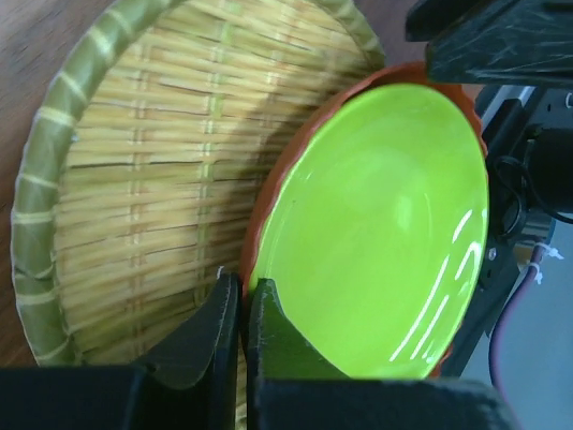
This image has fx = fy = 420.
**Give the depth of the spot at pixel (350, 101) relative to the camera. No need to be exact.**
about 0.15 m

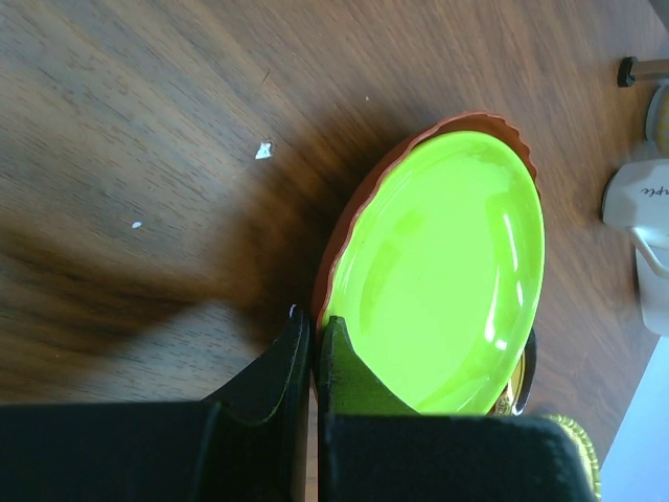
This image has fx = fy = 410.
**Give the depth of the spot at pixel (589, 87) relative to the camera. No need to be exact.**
about 0.30 m

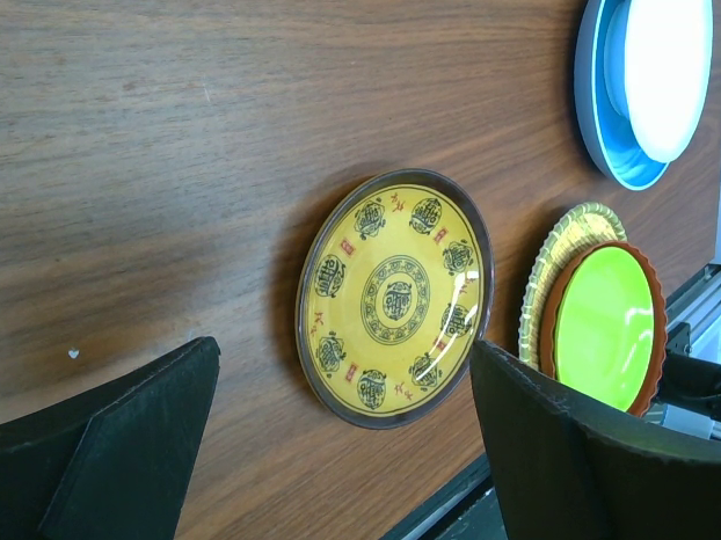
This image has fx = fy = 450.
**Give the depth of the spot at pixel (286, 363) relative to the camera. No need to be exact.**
about 0.24 m

